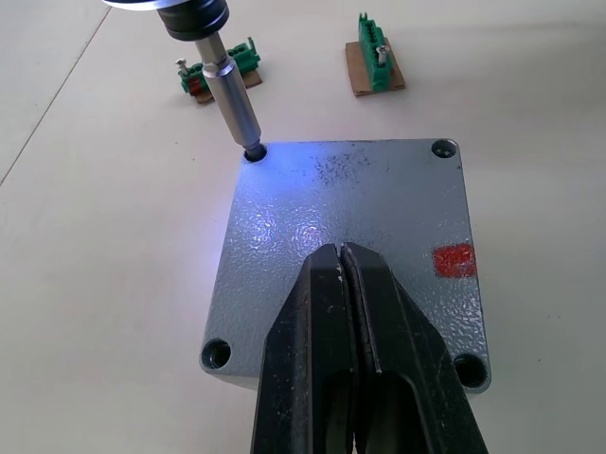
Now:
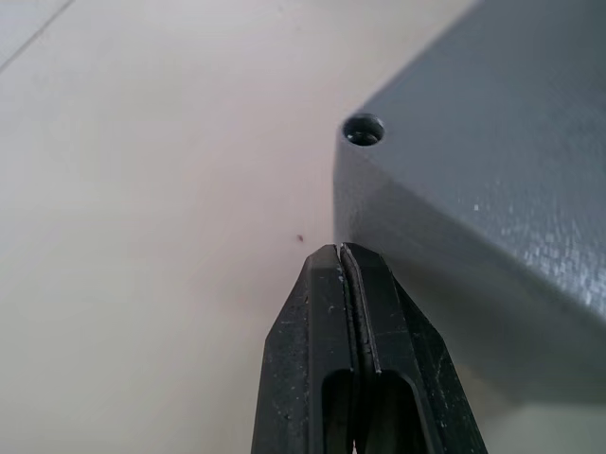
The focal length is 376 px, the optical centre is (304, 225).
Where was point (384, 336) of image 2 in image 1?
on the gripper
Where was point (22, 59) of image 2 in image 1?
out of view
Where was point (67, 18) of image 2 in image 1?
[5, 184]
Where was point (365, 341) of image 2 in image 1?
on the gripper
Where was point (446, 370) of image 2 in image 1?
on the gripper
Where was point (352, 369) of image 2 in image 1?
on the gripper
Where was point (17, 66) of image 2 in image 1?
out of view
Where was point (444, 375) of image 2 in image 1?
on the gripper
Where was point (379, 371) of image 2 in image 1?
on the gripper
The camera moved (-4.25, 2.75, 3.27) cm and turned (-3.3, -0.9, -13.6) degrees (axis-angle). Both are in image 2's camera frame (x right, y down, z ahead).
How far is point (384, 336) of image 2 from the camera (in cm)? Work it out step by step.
Same point in image 1: it moves with the camera, so can't triangulate
Depth ≈ 6.2 cm
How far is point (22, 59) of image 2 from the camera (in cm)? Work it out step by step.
Same point in image 1: out of view, so can't triangulate
Depth ≈ 17.5 cm
